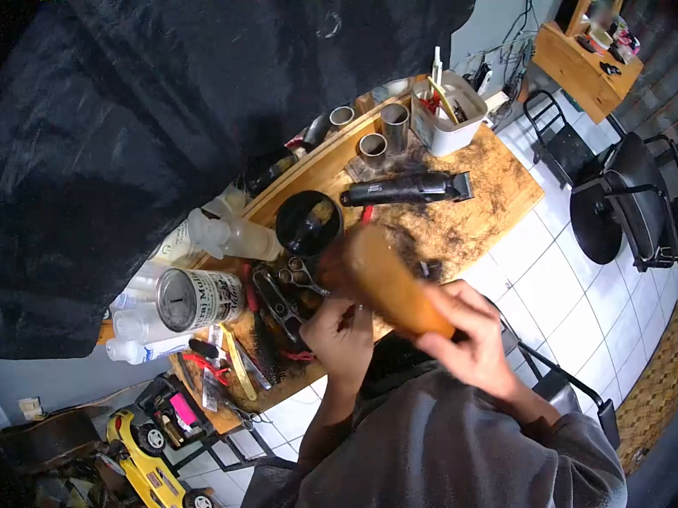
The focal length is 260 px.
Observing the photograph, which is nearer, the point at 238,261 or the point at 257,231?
the point at 257,231

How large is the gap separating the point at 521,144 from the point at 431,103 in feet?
4.367

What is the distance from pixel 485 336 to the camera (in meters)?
0.196

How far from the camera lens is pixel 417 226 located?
1.242ft

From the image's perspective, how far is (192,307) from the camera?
0.289 meters

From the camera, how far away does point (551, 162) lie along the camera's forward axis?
1030mm

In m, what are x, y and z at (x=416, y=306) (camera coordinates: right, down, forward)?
(0.064, 0.043, 0.204)

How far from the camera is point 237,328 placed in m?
0.418

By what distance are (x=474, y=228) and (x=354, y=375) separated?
278 mm

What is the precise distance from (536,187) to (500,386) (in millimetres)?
337

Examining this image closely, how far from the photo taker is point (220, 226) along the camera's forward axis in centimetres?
27.8

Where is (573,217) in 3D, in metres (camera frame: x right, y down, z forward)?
(1.325, -0.221, 1.015)

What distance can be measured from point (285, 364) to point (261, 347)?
0.047 m

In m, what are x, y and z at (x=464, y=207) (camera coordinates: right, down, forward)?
(0.193, -0.073, 0.366)

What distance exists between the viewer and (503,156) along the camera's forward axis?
35.9cm

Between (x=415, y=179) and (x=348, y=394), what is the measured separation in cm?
29.6

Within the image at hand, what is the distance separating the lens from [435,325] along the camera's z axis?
21.3 centimetres

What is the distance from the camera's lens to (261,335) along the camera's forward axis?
396 mm

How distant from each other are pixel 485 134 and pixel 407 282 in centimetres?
35.3
